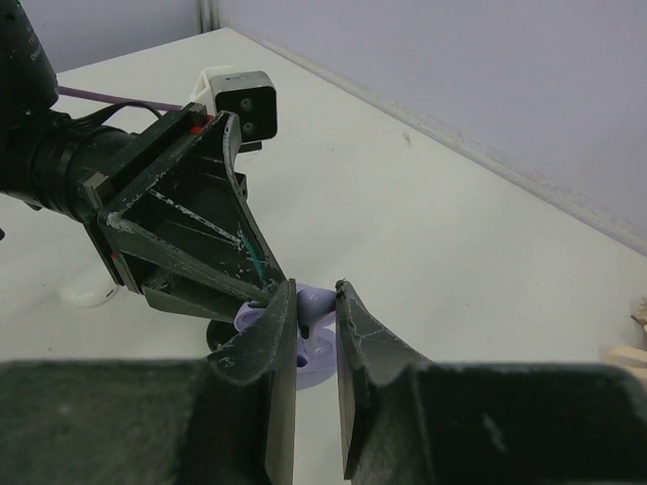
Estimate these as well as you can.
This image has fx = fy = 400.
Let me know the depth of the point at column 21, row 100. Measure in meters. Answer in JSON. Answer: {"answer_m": 0.192}
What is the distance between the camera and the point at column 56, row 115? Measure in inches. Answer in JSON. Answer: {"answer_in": 8.6}
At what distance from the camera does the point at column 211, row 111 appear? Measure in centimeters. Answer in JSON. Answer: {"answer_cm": 24.9}
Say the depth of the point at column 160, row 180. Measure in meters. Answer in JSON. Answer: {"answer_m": 0.183}
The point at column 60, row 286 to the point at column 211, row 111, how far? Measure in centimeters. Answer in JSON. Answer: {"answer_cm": 22.8}
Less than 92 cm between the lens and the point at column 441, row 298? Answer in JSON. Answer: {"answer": true}
